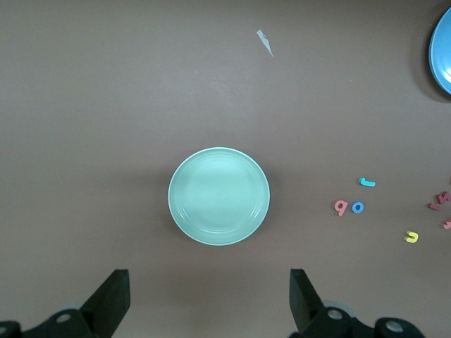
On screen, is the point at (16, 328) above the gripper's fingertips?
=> no
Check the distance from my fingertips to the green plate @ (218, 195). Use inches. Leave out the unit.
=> 15.4
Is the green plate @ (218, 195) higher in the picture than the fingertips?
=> yes
